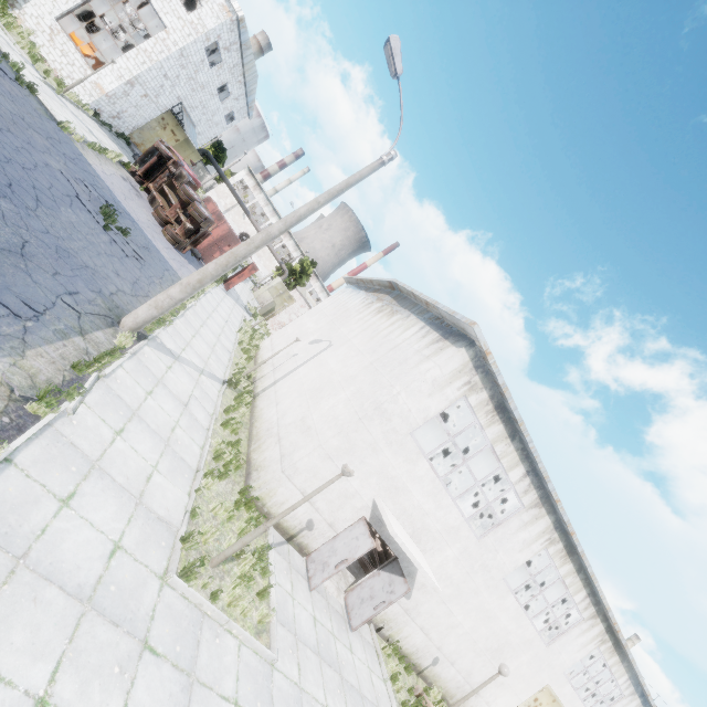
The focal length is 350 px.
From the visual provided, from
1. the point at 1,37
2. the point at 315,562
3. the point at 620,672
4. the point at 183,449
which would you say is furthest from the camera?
the point at 620,672

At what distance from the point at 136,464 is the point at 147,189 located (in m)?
22.5

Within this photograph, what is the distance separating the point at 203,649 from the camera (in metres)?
5.69

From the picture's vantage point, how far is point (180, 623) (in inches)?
220

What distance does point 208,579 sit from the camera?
256 inches

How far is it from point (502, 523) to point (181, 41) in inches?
1222

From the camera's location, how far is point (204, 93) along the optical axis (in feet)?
93.8

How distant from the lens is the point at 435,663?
46.3 ft

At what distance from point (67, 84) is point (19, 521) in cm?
2752

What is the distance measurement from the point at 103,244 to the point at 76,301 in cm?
453

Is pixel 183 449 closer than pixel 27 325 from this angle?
No

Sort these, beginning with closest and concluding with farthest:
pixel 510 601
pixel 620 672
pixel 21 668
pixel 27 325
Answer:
pixel 21 668 → pixel 27 325 → pixel 510 601 → pixel 620 672

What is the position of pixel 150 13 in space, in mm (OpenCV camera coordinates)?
(-19407, -32522, 33844)

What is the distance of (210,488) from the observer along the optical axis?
27.8 ft

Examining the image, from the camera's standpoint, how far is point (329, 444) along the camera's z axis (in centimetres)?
1016

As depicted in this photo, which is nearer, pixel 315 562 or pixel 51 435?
pixel 51 435

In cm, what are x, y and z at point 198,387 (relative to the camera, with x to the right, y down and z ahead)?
(-517, 112, 1177)

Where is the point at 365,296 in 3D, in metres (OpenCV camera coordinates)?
(0.67, -3.29, 20.45)

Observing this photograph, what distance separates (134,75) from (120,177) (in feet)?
24.2

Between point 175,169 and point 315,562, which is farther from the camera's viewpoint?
point 175,169

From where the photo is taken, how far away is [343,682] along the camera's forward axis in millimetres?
8812

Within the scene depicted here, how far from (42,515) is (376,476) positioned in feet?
26.3

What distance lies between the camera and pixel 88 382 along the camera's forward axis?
6855mm
